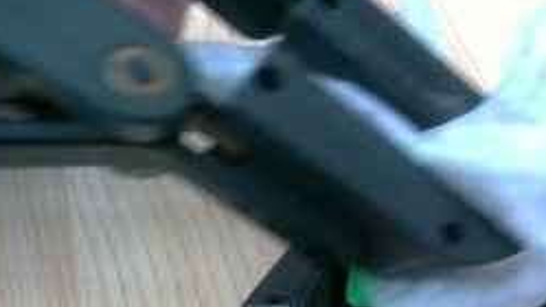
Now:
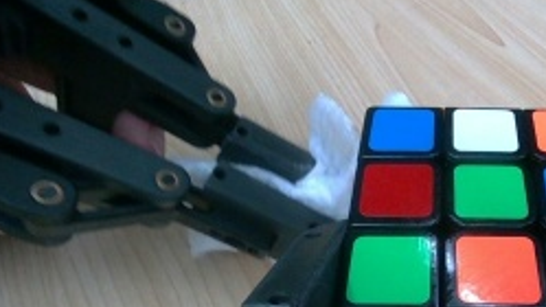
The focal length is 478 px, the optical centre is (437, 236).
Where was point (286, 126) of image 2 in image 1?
hidden
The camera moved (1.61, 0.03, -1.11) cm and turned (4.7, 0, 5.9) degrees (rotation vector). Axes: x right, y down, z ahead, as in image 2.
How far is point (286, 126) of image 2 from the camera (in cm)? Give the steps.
Match in image 1: hidden, so can't triangulate
Depth ≈ 22.8 cm
